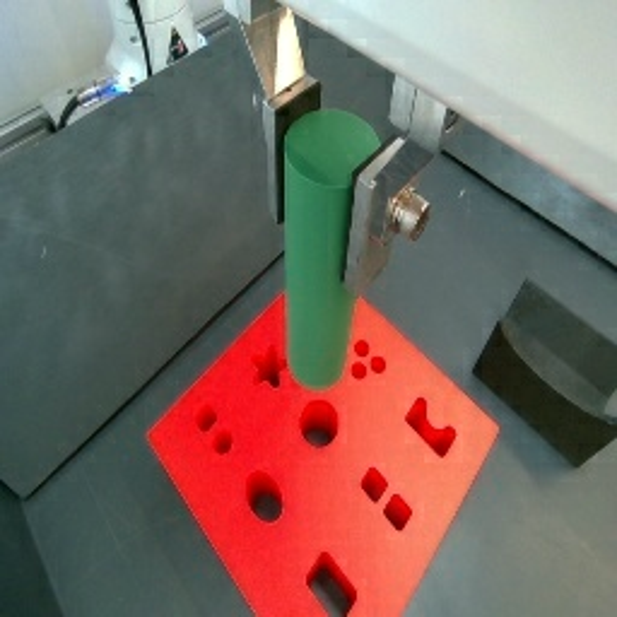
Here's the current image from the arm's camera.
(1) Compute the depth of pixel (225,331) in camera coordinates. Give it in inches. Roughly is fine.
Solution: 18 inches
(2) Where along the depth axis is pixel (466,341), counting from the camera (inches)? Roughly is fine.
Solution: 17 inches
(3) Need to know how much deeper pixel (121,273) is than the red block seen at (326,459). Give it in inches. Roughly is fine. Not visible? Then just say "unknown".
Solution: 2 inches
